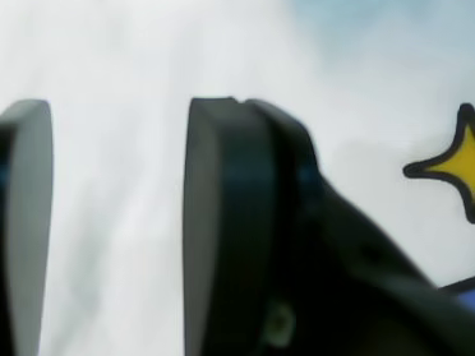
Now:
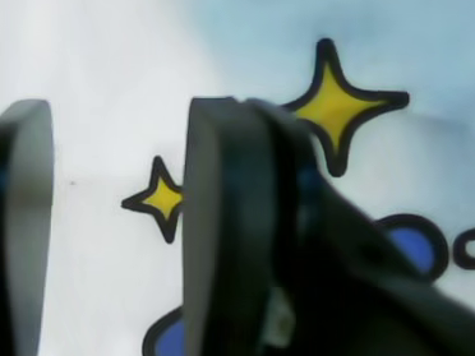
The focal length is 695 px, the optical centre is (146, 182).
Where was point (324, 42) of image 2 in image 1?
[465, 107]
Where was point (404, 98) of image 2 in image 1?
out of view
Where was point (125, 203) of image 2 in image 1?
hidden
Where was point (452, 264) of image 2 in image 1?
out of view
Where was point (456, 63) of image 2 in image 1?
out of view
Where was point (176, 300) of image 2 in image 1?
hidden
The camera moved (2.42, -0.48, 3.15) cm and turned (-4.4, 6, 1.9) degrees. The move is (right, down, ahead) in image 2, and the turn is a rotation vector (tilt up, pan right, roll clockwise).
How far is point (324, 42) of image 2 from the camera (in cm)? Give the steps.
Match in image 1: (465, 107)
Lens distortion: small
With the camera's turn undone = (465, 107) rotated by (4.4, -6, -1.9) degrees = (380, 48)
Disparity in x = 380 − 324 = 56 px
Pixels from centre = 380 − 146 = 234 px
Depth = (focal length × move right − pixels from centre × move ahead) ÷ disparity = (695 × 2.42 − 234 × 3.15) ÷ 56 = (1681.9 − 737.1) ÷ 56 = 944.8 ÷ 56 = 16.9 cm
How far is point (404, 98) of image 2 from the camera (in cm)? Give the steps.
Match in image 1: out of view, so can't triangulate
Depth ≈ 15.9 cm
